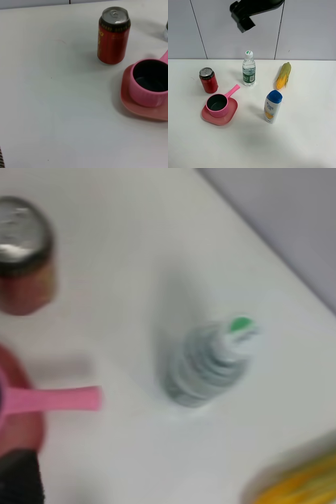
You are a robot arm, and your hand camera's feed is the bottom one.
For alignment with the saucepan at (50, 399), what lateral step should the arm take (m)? left: 0.129
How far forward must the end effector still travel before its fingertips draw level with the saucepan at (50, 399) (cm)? 23.0
